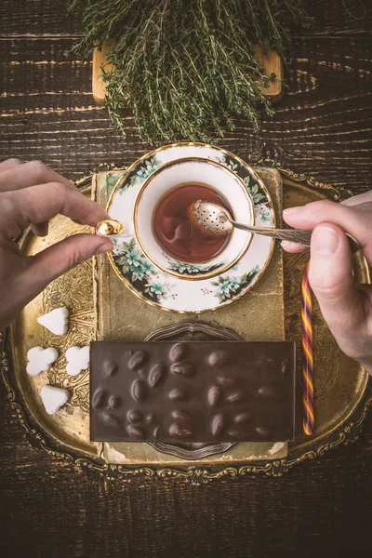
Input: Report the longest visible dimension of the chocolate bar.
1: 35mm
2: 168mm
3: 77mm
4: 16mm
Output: 2
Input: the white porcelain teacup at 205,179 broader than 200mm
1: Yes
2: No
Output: 2
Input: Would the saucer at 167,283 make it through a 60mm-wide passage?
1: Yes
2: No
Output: 2
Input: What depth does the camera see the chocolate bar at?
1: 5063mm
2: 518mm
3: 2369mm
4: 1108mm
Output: 2
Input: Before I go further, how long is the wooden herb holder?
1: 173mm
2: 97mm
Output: 1
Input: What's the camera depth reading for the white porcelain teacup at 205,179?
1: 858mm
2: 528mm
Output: 2
